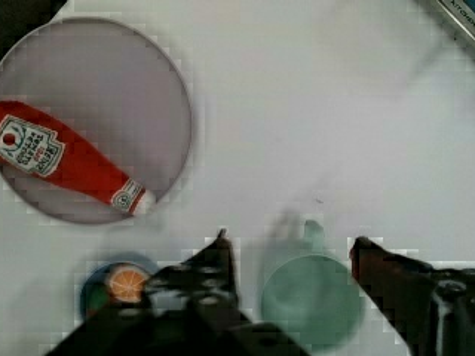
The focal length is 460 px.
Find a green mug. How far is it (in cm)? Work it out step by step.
Position in the image: (318, 315)
Opposite edges: (261, 317), (345, 266)
Apparent span = sqrt((345 - 261)**2 + (317 - 266)**2) = 98 px
Actual span ~ 12.2 cm
Depth = focal length * actual span / apparent span = 460 * 12.2 / 98 = 57.3 cm
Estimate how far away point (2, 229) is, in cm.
56.3
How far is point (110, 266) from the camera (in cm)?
56.3
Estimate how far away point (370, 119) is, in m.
0.581
